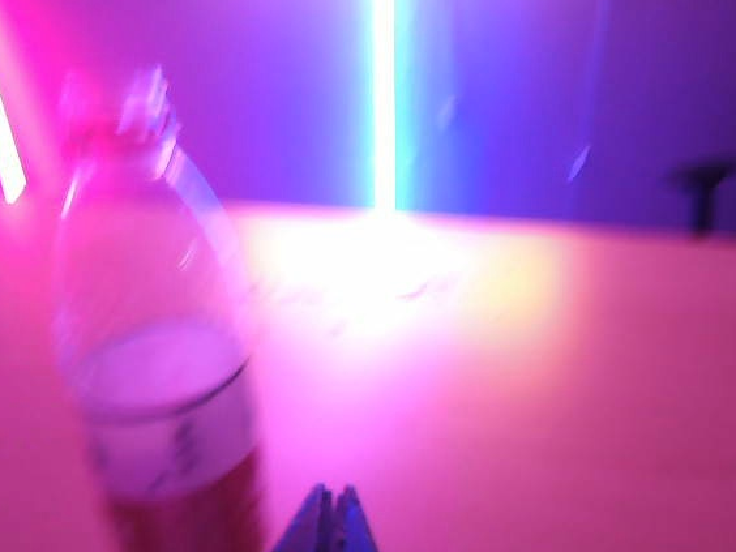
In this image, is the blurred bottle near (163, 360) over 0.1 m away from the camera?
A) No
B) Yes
B
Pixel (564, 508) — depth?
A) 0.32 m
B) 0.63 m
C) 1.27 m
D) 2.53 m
A
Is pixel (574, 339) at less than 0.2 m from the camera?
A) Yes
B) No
B
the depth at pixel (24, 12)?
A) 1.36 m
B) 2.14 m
B
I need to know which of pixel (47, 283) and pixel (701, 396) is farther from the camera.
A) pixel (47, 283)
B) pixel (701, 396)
A
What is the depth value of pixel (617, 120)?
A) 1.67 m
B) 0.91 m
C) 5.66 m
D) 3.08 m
A
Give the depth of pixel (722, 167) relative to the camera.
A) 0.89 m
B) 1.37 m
B
